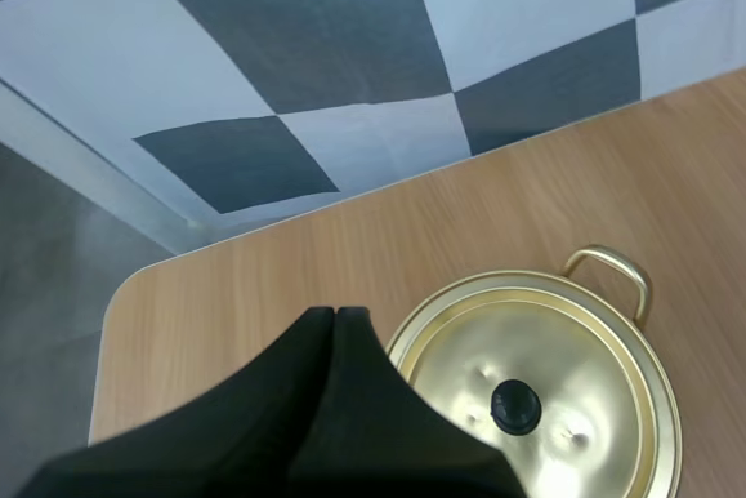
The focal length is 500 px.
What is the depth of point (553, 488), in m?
0.266
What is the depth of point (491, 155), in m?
0.459
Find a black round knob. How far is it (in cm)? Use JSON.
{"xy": [516, 403], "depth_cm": 27.2}
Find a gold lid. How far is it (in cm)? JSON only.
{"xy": [586, 426], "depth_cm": 27.4}
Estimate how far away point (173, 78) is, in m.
0.410
